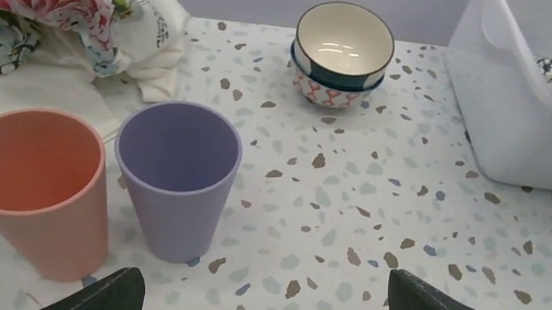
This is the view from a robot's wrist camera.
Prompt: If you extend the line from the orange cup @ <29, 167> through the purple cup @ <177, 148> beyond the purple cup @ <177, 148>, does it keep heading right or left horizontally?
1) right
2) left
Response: 1) right

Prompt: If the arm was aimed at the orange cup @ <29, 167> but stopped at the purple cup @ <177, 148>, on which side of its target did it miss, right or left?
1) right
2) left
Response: 1) right

